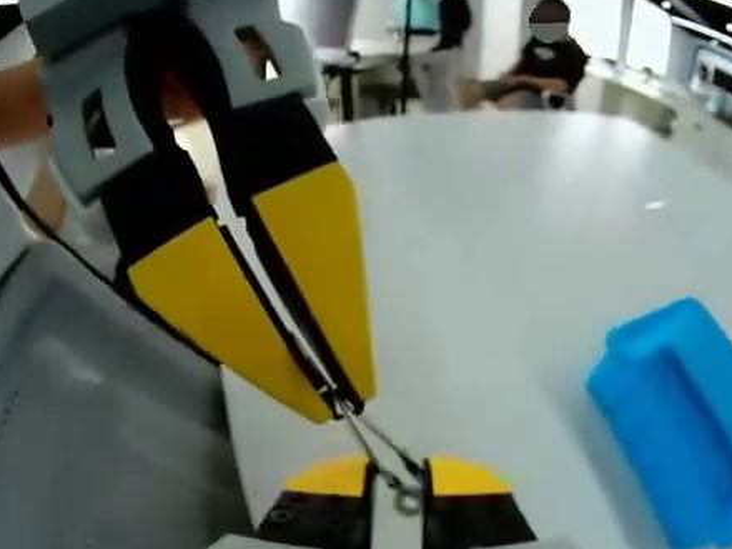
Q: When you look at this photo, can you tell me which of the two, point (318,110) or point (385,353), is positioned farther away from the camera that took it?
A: Point (385,353) is more distant.
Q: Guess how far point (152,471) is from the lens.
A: It's about 16.2 cm away.
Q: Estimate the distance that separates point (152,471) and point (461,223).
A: Somewhere around 35.5 cm.
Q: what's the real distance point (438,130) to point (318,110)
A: That's roughly 57.9 cm.
